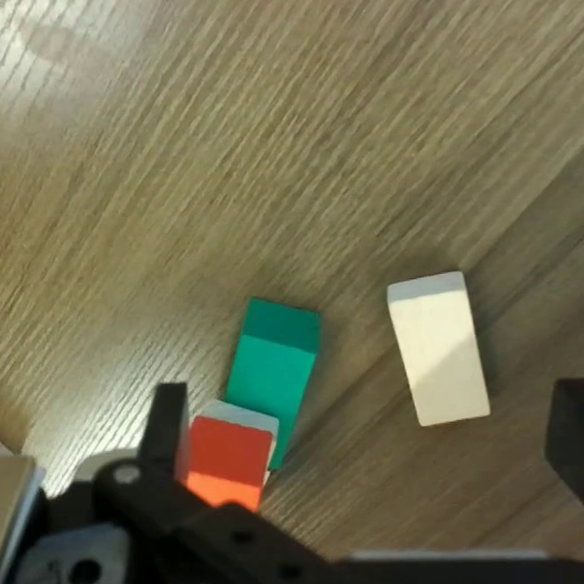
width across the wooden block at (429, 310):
2.8 cm
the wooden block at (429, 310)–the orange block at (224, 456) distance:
9.2 cm
